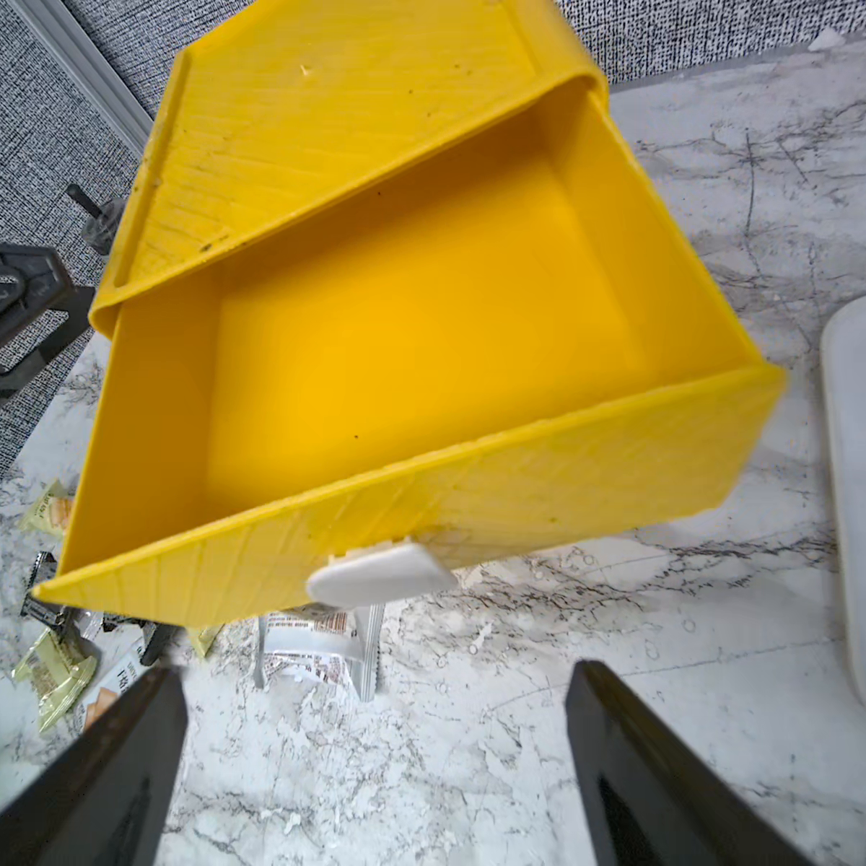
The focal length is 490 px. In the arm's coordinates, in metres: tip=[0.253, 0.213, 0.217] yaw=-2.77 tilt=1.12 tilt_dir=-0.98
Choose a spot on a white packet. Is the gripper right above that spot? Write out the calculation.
White packet: at (327, 647)
Spot straight below the gripper: (542, 751)
Gap right in the picture ≈ -0.118 m
Gap up in the picture ≈ 0.051 m
Picture right, in the arm's axes = (cos(yaw), sin(yaw)) = (cos(-2.77), sin(-2.77)) = (-0.932, -0.363)
Picture up, in the arm's axes = (-sin(yaw), cos(yaw)) = (0.363, -0.932)
Move = gap right × picture right + gap up × picture up = -0.118 × (-0.932, -0.363) + 0.051 × (0.363, -0.932) = (0.128, -0.005) m
Goal = tip + move = (0.253, 0.213) + (0.128, -0.005) = (0.381, 0.208) m
Length of the move = √(0.128² + (-0.005)²) = 0.128 m
Lined up (within 0.02 m)? 0.128 ≥ 0.02, so no
